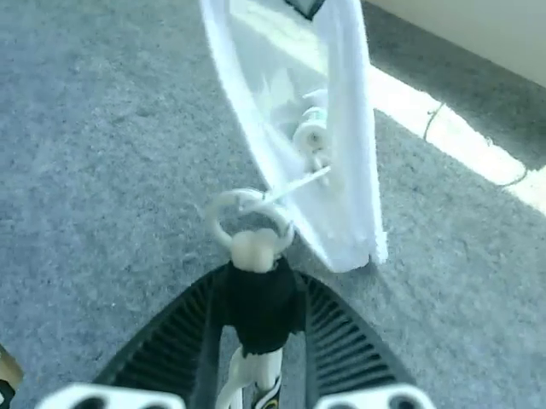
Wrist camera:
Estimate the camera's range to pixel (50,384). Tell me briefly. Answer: Relative to the camera, pixel (50,384) sits at a depth of 221 millimetres.
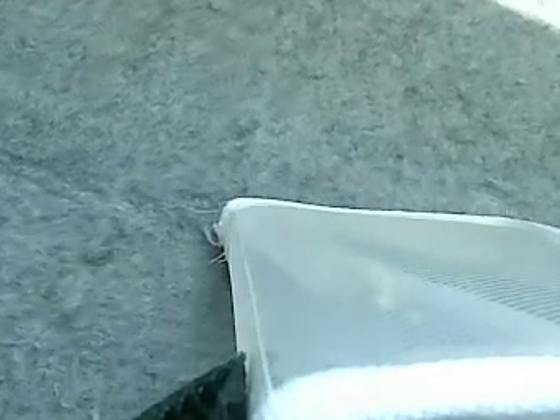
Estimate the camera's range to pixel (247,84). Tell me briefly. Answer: Relative to the camera, pixel (247,84) sits at a depth of 313 millimetres.
